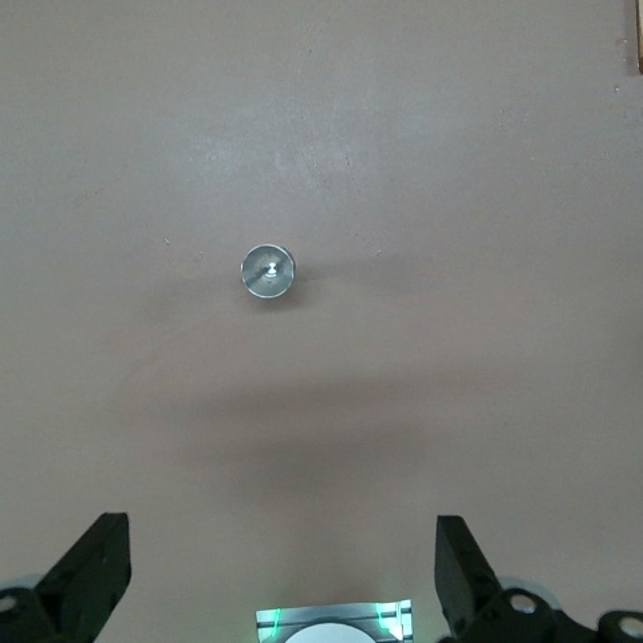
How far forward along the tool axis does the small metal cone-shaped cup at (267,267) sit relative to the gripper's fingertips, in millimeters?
Approximately 311 millimeters.
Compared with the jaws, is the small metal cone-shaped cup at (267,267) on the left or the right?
Left.
